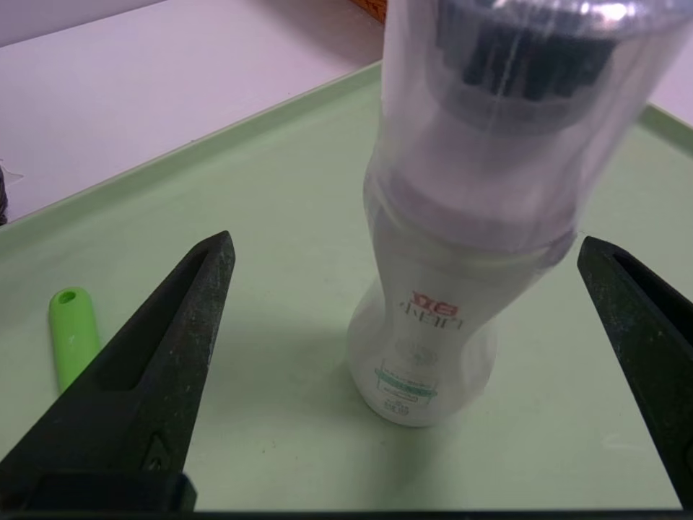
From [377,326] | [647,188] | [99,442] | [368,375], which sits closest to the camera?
[99,442]

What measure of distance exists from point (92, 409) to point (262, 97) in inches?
9.44

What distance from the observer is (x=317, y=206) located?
0.745ft

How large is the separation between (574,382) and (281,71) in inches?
9.56

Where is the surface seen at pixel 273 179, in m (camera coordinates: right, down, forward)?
(-0.036, -0.040, 0.236)

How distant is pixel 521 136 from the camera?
0.199ft

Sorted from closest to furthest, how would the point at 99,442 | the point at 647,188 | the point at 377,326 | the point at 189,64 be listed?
1. the point at 99,442
2. the point at 377,326
3. the point at 647,188
4. the point at 189,64

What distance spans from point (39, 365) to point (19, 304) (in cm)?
3.0

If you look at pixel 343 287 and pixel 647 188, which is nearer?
pixel 343 287

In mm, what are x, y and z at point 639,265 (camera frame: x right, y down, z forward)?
(66, 1, 102)

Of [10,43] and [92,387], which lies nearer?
[92,387]

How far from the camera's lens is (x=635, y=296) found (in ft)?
0.311

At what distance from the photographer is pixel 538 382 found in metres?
0.178

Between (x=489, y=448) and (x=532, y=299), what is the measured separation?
0.069 m

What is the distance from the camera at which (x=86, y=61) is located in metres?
0.295

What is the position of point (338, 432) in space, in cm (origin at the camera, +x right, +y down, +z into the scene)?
(-0.3, 6.1, 16.5)

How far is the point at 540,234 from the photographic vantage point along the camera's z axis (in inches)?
2.84

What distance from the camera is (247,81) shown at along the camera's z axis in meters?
0.288

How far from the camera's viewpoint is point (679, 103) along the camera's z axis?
11.63 inches

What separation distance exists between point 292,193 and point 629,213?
17.2cm

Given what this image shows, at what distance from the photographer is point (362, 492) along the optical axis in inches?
6.05

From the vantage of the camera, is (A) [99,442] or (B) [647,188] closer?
(A) [99,442]

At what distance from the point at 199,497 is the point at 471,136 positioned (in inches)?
5.68
